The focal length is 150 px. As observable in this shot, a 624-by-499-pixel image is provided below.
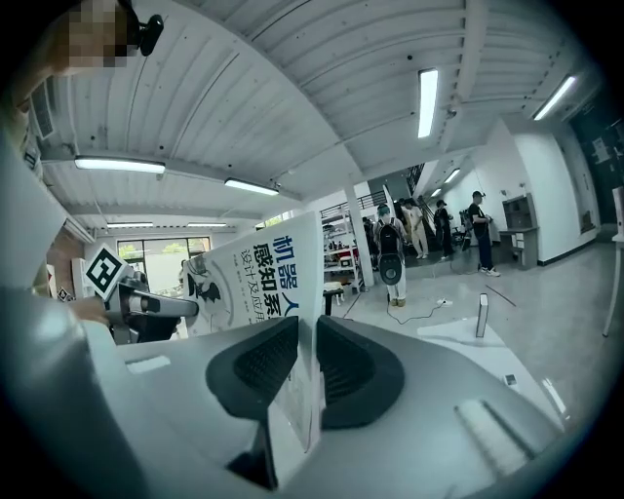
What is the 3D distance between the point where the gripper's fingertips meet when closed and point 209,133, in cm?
238.5

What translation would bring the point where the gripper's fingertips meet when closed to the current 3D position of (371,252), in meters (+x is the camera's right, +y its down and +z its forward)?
(1.663, 0.198, 3.618)

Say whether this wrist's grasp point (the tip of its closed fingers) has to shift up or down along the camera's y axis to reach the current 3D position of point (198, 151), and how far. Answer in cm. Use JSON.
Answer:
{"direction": "up", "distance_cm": 141.4}

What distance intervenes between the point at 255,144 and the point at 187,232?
4486 millimetres

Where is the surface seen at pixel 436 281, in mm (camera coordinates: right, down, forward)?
(2567, 765, 2399)

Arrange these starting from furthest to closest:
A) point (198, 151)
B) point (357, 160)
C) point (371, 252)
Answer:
point (371, 252) > point (357, 160) > point (198, 151)

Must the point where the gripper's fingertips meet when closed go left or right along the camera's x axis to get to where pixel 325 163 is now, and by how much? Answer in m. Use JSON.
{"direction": "right", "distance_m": 0.335}

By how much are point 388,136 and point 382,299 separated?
295.8 cm

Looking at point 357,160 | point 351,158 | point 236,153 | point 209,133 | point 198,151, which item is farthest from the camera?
point 357,160

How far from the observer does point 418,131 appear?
1.46m

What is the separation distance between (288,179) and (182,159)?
2152 mm

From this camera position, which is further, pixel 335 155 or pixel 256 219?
pixel 256 219

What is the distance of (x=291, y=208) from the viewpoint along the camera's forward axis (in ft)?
15.16

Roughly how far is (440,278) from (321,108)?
12.108 ft

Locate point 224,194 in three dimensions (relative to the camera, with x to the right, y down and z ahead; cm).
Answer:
(-201.4, -116.9, 315.2)

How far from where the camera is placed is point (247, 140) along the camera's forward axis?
1799mm

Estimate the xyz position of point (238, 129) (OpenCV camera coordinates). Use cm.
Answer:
(-93.0, -150.3, 154.4)

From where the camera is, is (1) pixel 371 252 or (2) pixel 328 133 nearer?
(2) pixel 328 133

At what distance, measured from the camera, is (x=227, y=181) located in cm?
212.6

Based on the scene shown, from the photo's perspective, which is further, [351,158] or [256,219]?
[256,219]

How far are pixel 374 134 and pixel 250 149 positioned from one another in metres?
2.09

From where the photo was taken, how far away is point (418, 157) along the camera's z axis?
102.22 inches

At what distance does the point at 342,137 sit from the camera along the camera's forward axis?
6.929ft

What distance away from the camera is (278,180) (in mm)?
3189

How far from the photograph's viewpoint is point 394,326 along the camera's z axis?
61.23 inches

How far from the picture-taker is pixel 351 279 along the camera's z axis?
11.845ft

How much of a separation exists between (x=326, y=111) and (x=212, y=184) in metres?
2.52
